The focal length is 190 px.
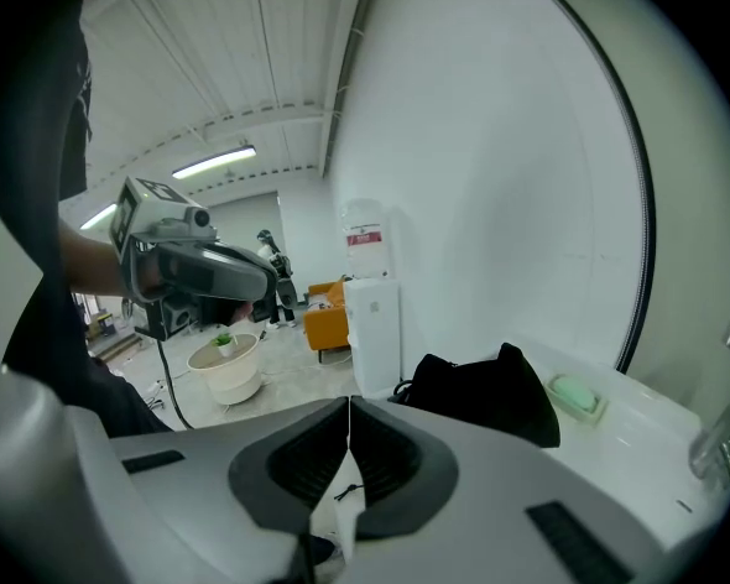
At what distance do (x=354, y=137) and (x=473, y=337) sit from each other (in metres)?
1.860

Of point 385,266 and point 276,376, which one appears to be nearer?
point 385,266

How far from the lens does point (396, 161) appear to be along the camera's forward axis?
0.896m

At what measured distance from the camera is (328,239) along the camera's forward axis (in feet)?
12.081

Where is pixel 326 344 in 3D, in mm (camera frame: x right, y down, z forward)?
(-374, 506, 1733)

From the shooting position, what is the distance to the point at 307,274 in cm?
373.7

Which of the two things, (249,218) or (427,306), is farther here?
(249,218)

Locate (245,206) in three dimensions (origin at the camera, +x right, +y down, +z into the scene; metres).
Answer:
(-2.521, -1.882, 3.409)

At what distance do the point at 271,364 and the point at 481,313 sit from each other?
6.358 ft

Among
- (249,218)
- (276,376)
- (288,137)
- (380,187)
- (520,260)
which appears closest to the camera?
(520,260)

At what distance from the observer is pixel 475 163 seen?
0.457m

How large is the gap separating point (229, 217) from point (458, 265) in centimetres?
451.8

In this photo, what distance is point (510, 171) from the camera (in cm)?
36.3

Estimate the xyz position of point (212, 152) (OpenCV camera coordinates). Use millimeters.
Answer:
(-2218, -2123, 1936)

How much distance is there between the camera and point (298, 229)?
140.38 inches

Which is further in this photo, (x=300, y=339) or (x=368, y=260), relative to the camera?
(x=300, y=339)

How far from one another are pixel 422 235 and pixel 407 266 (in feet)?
0.721

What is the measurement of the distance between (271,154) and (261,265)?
3.660 m

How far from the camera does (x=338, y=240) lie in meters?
3.420

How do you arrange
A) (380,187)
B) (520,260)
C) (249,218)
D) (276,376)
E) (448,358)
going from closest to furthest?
(520,260) < (448,358) < (380,187) < (276,376) < (249,218)

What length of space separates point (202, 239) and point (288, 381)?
1644 millimetres

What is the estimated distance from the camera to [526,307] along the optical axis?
1.290ft

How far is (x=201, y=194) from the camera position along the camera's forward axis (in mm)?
3019
